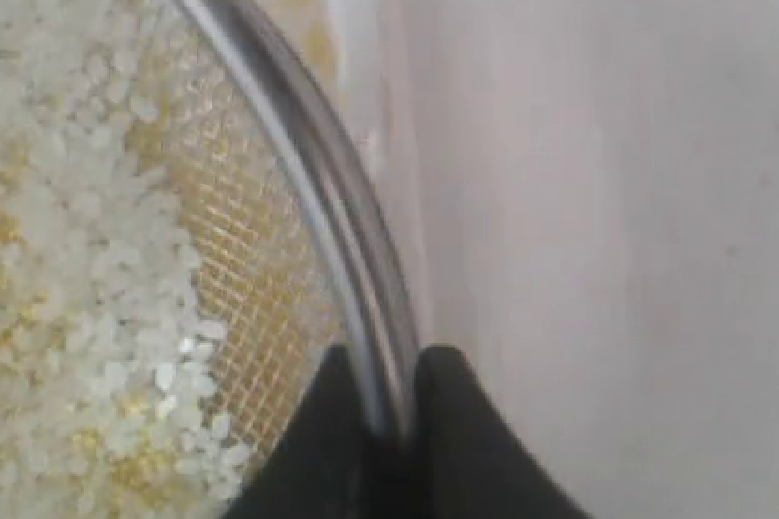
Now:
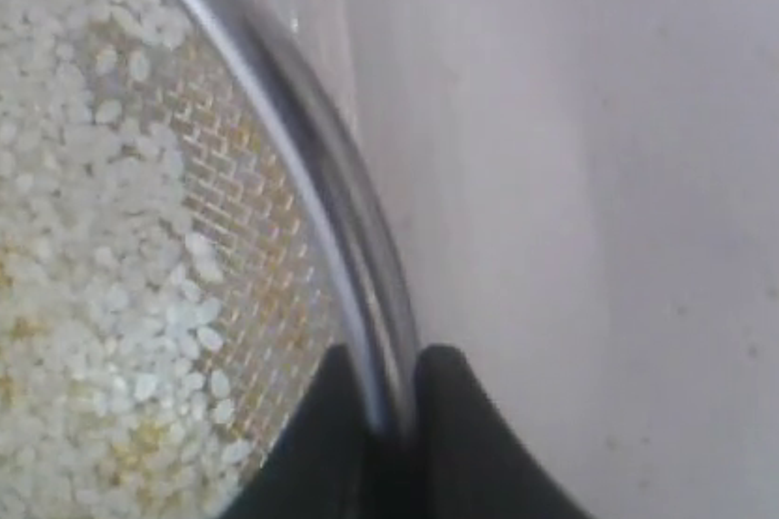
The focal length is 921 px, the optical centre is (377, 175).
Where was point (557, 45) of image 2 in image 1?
out of view
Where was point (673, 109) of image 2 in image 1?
out of view
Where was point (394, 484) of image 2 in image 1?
on the gripper
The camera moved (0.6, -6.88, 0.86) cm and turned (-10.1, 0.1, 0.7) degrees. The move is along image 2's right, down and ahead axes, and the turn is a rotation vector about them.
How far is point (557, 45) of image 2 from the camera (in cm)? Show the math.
Match in image 1: out of view, so can't triangulate
Estimated depth ≈ 17.4 cm
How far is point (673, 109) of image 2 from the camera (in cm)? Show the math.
Match in image 1: out of view, so can't triangulate
Estimated depth ≈ 17.1 cm
